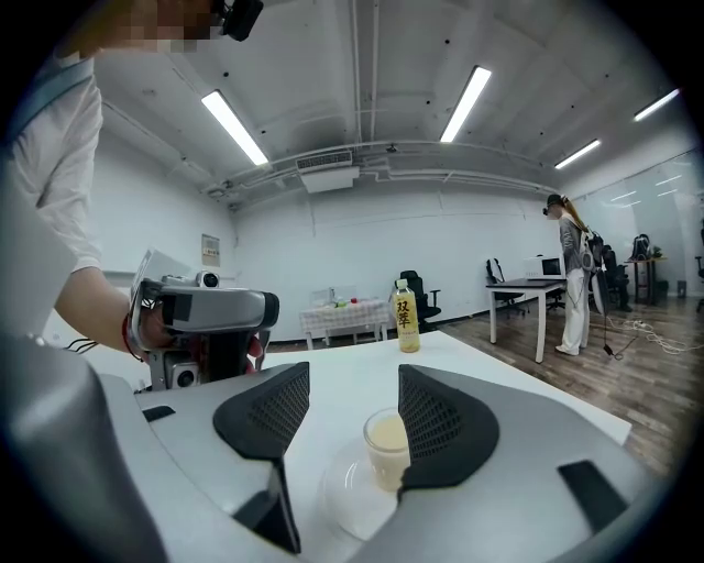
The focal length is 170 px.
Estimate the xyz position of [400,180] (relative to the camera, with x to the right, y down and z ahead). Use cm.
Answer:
(96.6, -205.5, 294.9)

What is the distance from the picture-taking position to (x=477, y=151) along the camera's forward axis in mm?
2516

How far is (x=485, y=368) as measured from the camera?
0.288 metres

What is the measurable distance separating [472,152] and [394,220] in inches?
98.22

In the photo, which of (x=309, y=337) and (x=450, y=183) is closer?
(x=309, y=337)

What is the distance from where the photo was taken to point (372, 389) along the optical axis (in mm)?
316

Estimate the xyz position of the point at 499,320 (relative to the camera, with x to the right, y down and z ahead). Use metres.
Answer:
(2.628, 0.664, 2.357)

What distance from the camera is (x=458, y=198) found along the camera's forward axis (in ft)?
9.516

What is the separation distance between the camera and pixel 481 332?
213.0cm

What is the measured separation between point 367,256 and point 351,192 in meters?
1.306

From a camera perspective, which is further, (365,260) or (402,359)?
(365,260)

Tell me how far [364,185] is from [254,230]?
2.401m

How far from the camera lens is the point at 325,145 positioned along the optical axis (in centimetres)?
235.1

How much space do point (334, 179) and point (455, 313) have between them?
334.8 centimetres

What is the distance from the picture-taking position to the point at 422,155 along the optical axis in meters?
2.513

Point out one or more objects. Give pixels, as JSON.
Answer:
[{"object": "cup", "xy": [385, 445]}, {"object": "dish", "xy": [343, 505]}]

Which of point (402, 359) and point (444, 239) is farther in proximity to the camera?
point (444, 239)

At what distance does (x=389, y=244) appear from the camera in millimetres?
2966
